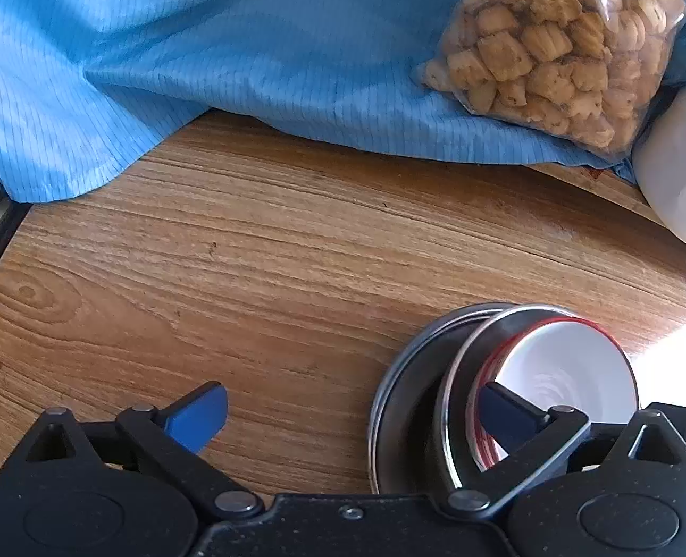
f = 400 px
### Which of these is closer to the viewer: pixel (274, 553) or the red-rimmed white bowl at pixel (567, 377)?
A: pixel (274, 553)
B: the red-rimmed white bowl at pixel (567, 377)
A

### Compute the depth of pixel (390, 67) in camera coordinates.
A: 10.0 in
B: 16.6 in
C: 27.5 in
D: 45.8 in
A

### If I drew a straight line from pixel (609, 394) to the red-rimmed white bowl at pixel (567, 377), how long would it be?
A: 1.1 in
B: 0.6 in
A

### Which one is less deep in the scene, pixel (41, 292) or pixel (171, 414)?
A: pixel (41, 292)
B: pixel (171, 414)
B

### How far is pixel (609, 394) from where the picture was taken?
A: 6.0 in
B: 1.5 in
C: 3.0 in
A

### I'm wondering how far pixel (171, 414) is from pixel (266, 437).
A: 4.1 in
B: 6.0 in
A

